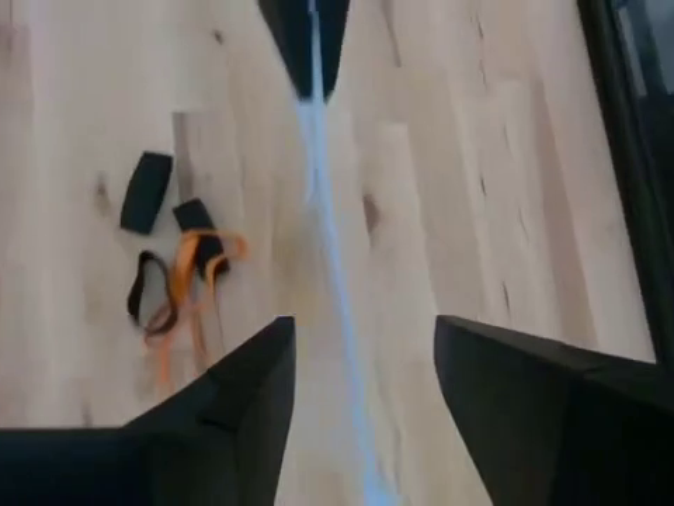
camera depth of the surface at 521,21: 15.7in
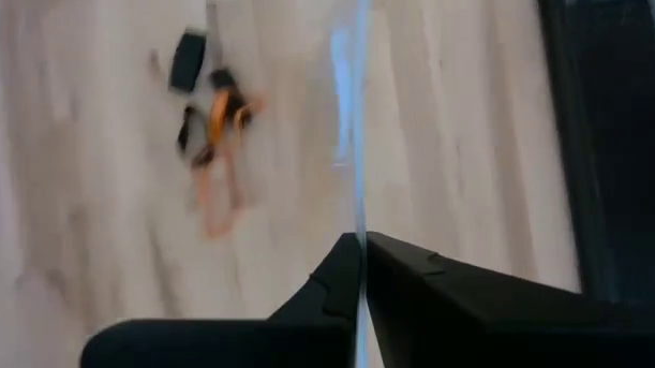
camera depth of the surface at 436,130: 14.2in
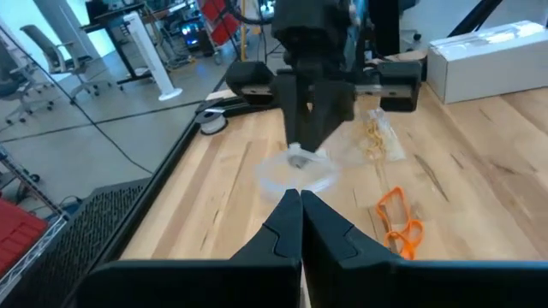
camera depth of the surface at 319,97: 9.6in
